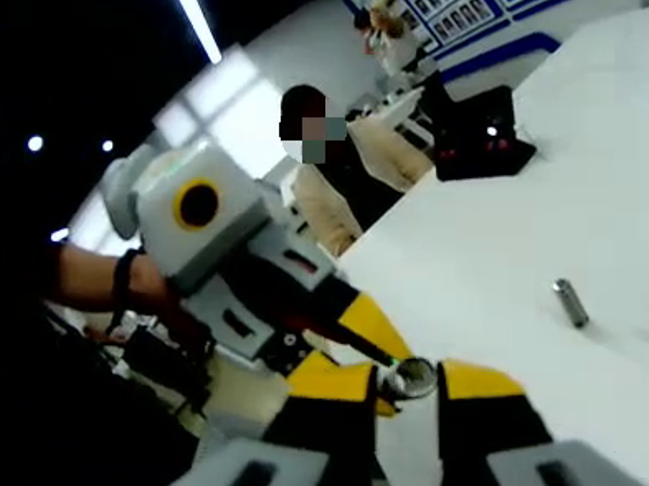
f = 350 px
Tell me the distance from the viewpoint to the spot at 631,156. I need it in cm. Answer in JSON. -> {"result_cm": 28.8}
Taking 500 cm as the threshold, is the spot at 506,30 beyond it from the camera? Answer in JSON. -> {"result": false}
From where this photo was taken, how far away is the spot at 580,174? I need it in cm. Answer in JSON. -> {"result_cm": 35.3}
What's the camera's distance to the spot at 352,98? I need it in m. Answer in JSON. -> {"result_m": 4.327}
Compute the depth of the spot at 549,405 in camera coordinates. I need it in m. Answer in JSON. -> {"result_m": 0.207}
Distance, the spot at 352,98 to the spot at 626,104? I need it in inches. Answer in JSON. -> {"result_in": 170.5}
